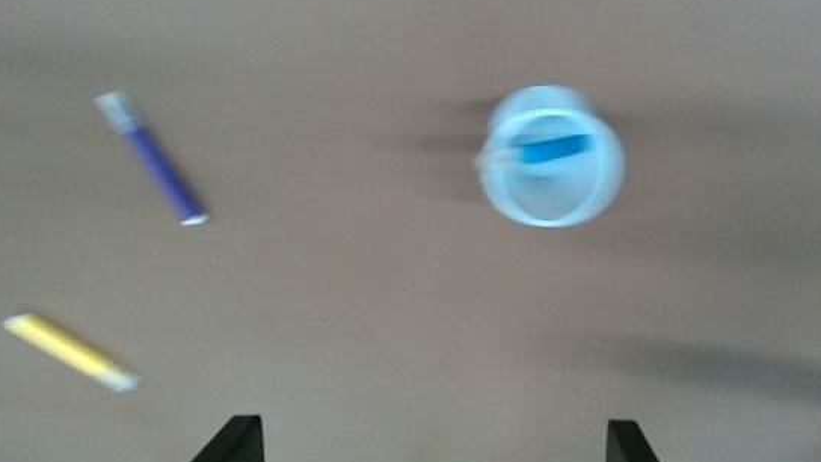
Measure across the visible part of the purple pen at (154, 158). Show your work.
True size ≈ 13.6 cm
Edge pixels: (107, 93), (201, 223)
Apparent size = sqrt((201 - 107)^2 + (223 - 93)^2) = 160 px
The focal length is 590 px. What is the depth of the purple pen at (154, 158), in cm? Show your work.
Depth = focal length * true size / apparent size = 590 * 13.6 / 160 = 50.1 cm
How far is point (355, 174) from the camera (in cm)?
52.8
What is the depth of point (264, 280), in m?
0.576
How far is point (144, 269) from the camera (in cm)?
57.6
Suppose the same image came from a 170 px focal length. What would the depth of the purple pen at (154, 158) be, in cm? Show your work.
Depth = focal length * true size / apparent size = 170 * 13.6 / 160 = 14.4 cm
